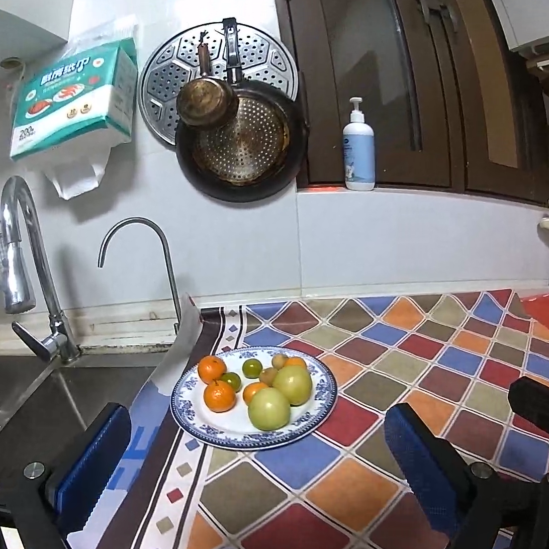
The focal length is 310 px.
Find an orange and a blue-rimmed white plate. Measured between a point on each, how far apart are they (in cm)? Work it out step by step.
Orange: pixel (220, 396), depth ~ 36.9 cm
Blue-rimmed white plate: pixel (231, 431), depth ~ 34.3 cm
Offset in the image plane ~ 3.8 cm
Depth offset = 36.9 - 34.3 = 2.6 cm
Distance = sqrt(offset in the image plane**2 + depth offset**2) = sqrt(3.8**2 + 2.6**2) = 4.6 cm
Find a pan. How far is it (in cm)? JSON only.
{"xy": [242, 160], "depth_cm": 46.5}
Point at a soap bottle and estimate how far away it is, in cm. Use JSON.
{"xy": [357, 135], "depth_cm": 47.7}
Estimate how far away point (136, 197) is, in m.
0.53
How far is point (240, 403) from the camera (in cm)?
39.1
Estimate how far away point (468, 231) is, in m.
0.53
